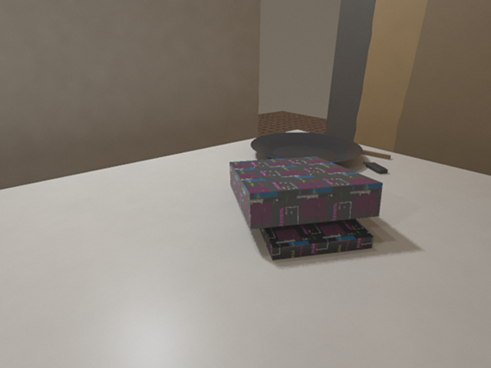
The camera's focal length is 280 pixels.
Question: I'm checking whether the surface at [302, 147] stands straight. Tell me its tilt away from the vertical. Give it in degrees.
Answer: 88

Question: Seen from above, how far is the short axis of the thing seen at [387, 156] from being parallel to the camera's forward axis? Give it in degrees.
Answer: 42

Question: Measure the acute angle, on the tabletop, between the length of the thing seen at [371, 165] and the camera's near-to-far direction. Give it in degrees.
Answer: 13

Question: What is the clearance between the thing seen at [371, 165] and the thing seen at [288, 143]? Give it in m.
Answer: 0.02

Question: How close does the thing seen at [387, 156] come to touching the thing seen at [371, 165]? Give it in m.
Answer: 0.05

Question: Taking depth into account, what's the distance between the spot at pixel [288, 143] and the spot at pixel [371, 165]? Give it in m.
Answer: 0.20

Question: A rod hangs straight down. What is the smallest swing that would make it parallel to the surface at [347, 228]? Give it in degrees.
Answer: 90

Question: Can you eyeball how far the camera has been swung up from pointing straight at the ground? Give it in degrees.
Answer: 66

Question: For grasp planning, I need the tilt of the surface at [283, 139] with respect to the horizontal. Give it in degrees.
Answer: 25

